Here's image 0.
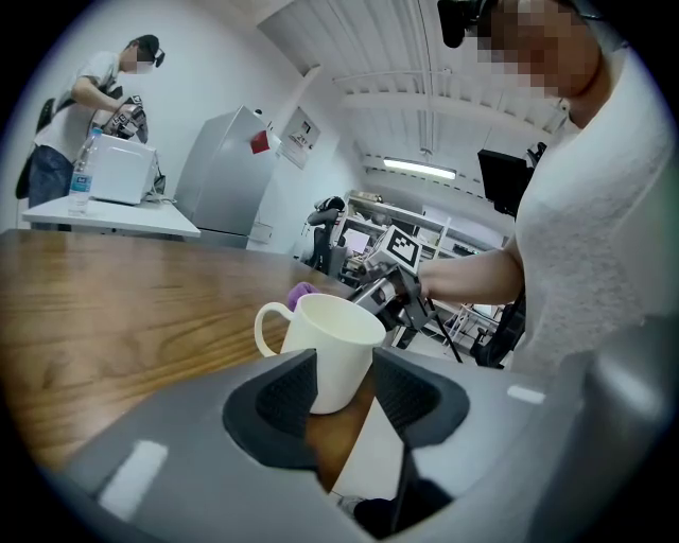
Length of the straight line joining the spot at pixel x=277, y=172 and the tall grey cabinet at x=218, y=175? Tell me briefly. Roughly 3.1 feet in a straight line.
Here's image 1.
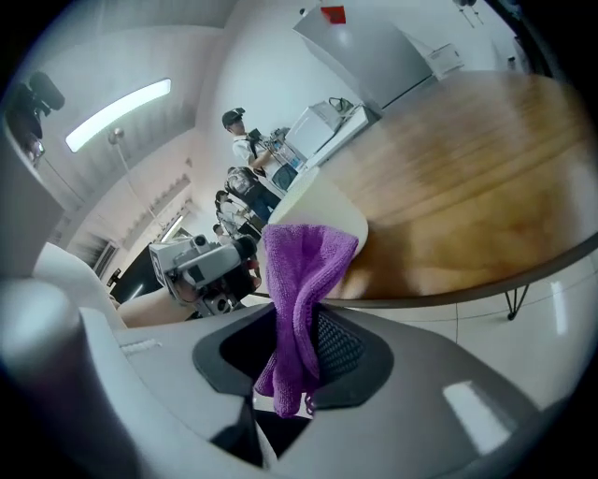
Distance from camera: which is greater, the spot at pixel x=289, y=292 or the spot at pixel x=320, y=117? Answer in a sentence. The spot at pixel x=320, y=117, it's more distant.
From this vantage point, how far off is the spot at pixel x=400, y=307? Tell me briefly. Depth: 0.3 feet.
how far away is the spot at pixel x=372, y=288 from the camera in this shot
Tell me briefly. Around 0.4 feet.
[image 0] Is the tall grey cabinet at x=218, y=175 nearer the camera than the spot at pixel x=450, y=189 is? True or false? true
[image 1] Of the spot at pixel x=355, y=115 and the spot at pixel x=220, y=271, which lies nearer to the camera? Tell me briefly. The spot at pixel x=220, y=271, by the look of it.
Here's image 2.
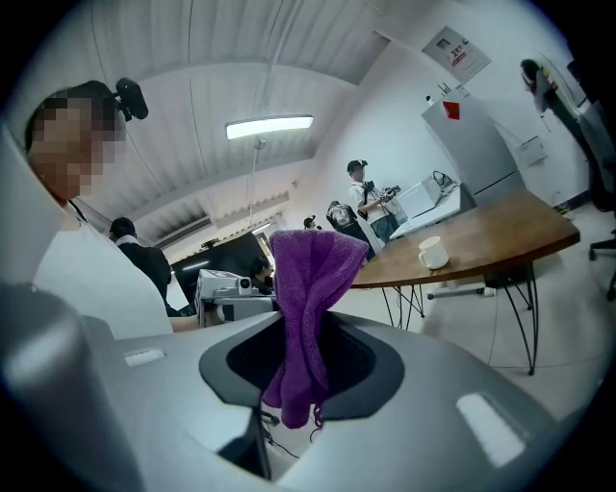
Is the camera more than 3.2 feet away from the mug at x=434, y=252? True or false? false
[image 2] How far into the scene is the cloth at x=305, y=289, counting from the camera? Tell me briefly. 0.3 feet, roughly.
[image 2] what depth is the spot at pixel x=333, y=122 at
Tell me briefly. Somewhere near 7.7 feet.
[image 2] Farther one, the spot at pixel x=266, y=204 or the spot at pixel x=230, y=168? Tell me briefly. Probably the spot at pixel x=266, y=204.
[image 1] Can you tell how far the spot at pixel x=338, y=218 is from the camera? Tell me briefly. Maybe 0.4 feet.
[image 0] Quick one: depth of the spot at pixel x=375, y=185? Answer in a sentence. That's 12.0 feet.
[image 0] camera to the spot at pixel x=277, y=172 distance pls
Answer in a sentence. It's about 5.2 feet away.
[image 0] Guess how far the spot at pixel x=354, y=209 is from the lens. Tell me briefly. Approximately 11.6 feet.
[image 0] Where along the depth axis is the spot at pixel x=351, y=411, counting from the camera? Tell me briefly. 0.5 feet from the camera.
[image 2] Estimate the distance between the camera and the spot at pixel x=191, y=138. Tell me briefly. Estimated at 4.5 feet.
